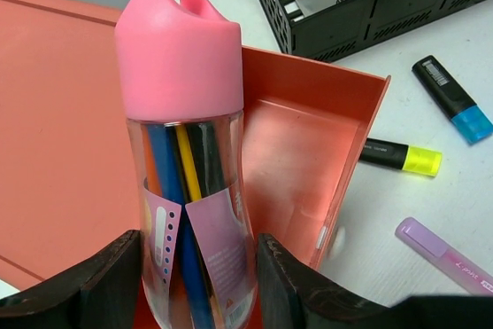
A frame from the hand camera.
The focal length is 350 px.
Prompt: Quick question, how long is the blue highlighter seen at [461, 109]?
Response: 104 millimetres.

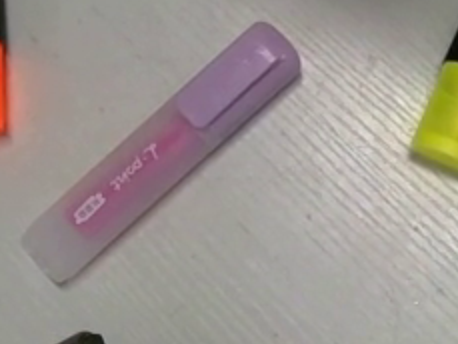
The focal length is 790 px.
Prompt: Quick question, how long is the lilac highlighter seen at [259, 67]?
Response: 118 millimetres.

